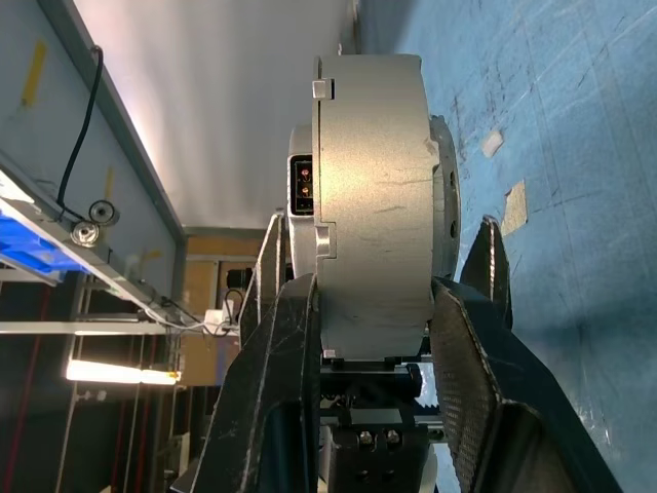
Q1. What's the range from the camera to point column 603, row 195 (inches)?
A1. Its depth is about 6.4 in.

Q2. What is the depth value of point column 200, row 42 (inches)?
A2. That's 27.7 in.

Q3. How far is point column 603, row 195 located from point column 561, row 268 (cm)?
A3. About 3.8 cm apart.

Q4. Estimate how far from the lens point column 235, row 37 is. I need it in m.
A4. About 0.698 m from the camera.

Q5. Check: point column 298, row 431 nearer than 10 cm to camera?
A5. Yes.

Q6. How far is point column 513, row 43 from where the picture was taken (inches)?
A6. It's 9.1 in away.

